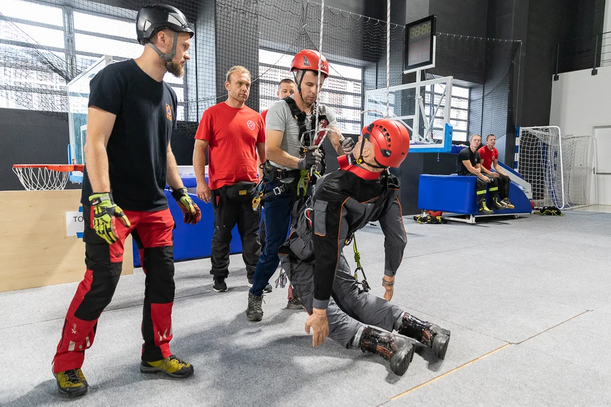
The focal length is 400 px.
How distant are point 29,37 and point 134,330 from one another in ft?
14.5

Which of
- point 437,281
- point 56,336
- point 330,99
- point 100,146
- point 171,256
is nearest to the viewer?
point 100,146

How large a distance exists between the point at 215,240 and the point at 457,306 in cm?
189

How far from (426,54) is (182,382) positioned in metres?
6.21

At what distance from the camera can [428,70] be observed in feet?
29.5

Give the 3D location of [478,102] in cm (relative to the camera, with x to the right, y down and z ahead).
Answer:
(450, -263, 1033)

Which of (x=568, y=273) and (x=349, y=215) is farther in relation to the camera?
(x=568, y=273)

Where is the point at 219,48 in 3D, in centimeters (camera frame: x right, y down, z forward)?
(-136, -246, 630)

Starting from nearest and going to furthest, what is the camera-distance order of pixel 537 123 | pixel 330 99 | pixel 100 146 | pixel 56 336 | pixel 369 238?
pixel 100 146
pixel 56 336
pixel 369 238
pixel 330 99
pixel 537 123

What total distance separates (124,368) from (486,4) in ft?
38.4

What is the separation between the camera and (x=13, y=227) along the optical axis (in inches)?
122

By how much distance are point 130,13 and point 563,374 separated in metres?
6.56

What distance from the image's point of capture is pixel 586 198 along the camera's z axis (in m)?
11.2

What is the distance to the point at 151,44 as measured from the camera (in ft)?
5.41

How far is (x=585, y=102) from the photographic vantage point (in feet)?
36.3

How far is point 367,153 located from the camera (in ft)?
5.84

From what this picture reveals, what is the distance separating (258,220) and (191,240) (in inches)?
51.4

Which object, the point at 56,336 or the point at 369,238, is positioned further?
the point at 369,238

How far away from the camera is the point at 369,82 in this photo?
8648mm

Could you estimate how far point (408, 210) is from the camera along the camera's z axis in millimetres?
9125

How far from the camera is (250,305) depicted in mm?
2559

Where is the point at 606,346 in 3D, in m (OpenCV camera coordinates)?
(1.64, 0.78, 2.17)

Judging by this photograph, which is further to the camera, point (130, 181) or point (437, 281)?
point (437, 281)
